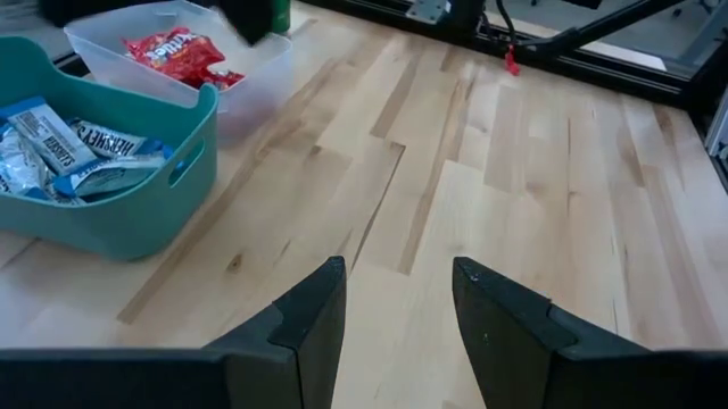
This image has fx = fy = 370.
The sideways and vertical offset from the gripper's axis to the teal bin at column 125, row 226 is 16 centimeters left and 3 centimeters down.
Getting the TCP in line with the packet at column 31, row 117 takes 29 centimeters left and 2 centimeters up.
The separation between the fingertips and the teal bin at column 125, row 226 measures 20 centimeters.
